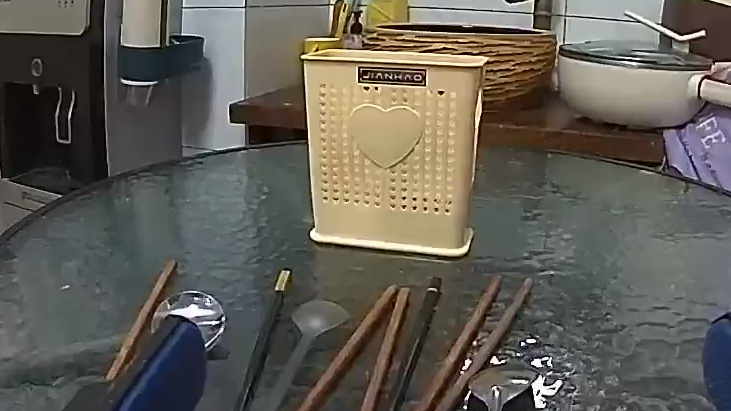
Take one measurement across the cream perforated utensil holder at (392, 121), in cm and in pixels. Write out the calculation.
True size ≈ 13.6 cm
Edge pixels: (308, 145), (475, 157)
Size in the image = √((475 - 308)² + (157 - 145)²) = 167 px
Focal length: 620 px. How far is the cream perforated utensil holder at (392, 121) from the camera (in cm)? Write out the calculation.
Distance = focal length · true size / size in the image = 620 · 13.6 / 167 = 50.5 cm
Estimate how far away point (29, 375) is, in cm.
27.6
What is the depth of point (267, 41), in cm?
125.3
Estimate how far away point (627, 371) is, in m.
0.336
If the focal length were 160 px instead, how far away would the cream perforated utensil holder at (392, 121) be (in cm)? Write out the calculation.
Distance = focal length · true size / size in the image = 160 · 13.6 / 167 = 13.0 cm
